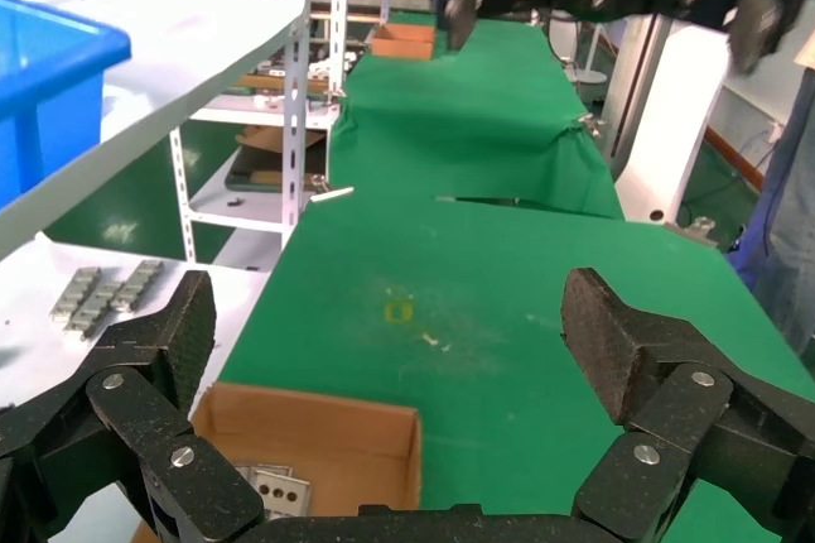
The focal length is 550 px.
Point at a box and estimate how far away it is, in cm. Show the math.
Pixel: (401, 41)
Opposite edges: (372, 40), (433, 43)
Size in the image = sqrt((433 - 372)^2 + (43 - 40)^2) = 61 px
Physical size ≈ 18.4 cm
Depth = focal length * physical size / size in the image = 550 * 18.4 / 61 = 165.9 cm
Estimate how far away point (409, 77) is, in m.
1.492
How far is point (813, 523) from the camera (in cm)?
8.9
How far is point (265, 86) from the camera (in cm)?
161.4
